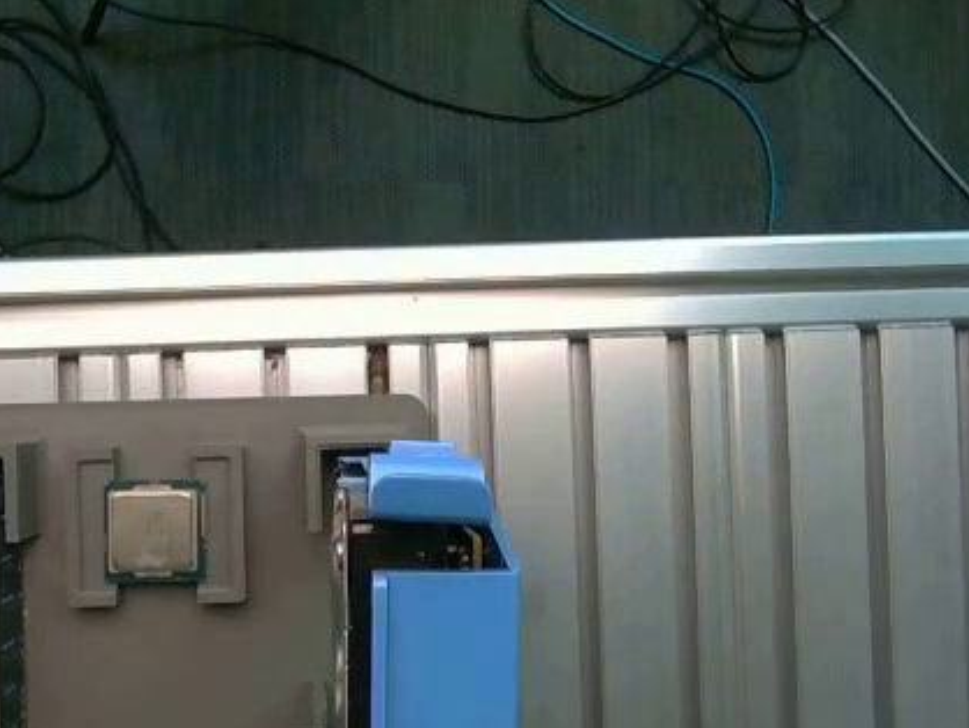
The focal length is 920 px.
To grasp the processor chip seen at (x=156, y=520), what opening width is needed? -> About 3 cm
